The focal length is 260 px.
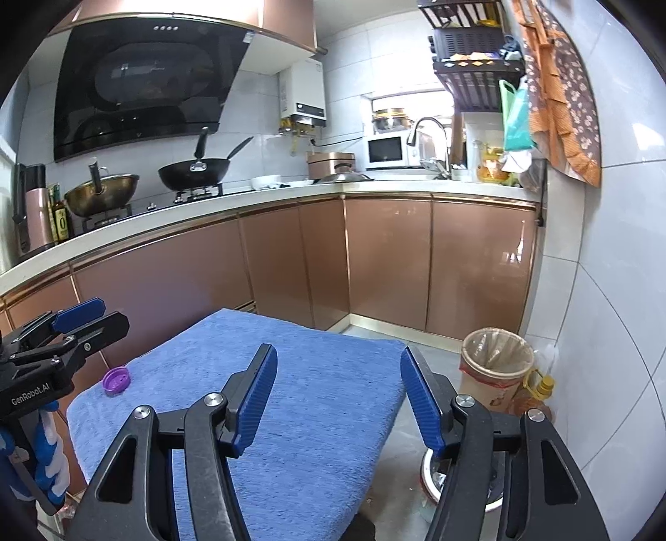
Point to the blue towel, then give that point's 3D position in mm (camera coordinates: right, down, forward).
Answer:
[316, 400], at (-36, 197, 404)

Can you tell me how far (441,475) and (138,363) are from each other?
80.7 cm

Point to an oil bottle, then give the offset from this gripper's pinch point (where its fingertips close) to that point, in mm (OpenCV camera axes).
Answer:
(537, 391), offset (519, 246, 347)

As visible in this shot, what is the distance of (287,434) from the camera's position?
33.6 centimetres

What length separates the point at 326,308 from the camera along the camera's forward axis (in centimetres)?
127.4

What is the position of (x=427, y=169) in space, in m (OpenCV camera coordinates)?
(0.542, -0.694, 1.397)

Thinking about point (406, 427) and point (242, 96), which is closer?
point (406, 427)

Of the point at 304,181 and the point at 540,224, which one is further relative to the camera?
the point at 304,181

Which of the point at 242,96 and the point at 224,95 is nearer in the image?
the point at 224,95

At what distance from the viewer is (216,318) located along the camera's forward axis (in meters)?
0.698

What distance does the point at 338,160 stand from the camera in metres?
1.470

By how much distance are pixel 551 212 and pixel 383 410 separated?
0.756 meters

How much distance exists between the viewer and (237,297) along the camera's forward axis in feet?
2.780

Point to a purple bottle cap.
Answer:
(117, 381)

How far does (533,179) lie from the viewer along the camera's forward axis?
0.602 meters

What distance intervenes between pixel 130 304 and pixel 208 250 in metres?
0.298

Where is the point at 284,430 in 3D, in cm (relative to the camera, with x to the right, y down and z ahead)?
(-8.3, 22.6, 34.5)

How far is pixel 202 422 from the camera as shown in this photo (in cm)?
6.3

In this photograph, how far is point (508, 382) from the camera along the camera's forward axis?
615mm

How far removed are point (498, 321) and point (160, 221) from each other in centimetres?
130.1

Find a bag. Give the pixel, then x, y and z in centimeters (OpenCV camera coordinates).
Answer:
[498,358], at (60.1, 28.2, 80.6)

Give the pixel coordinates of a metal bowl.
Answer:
(433,479)
